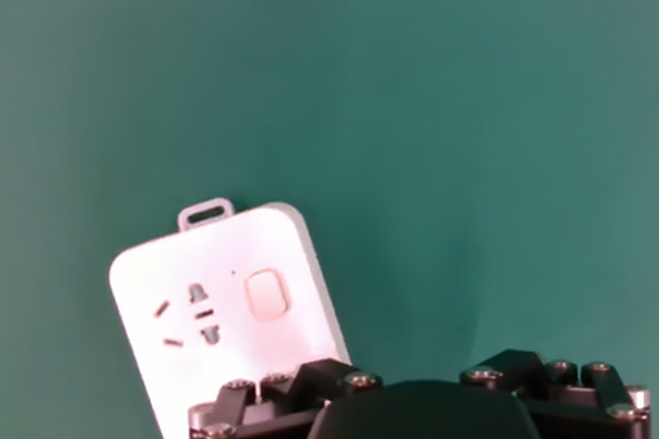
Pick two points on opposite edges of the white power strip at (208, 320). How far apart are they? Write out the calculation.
Physical span ≈ 7.6 cm
Edge pixels: (132, 347), (323, 281)
Span in the image = √((323 - 132)² + (347 - 281)²) = 202 px
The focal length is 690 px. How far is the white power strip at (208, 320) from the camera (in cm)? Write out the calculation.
Distance = focal length × physical span / span in the image = 690 × 7.6 / 202 = 26.0 cm
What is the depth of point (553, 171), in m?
0.294
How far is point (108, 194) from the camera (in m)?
0.288
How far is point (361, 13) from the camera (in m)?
0.289
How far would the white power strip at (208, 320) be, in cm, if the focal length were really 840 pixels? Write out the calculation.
Distance = focal length × physical span / span in the image = 840 × 7.6 / 202 = 31.6 cm
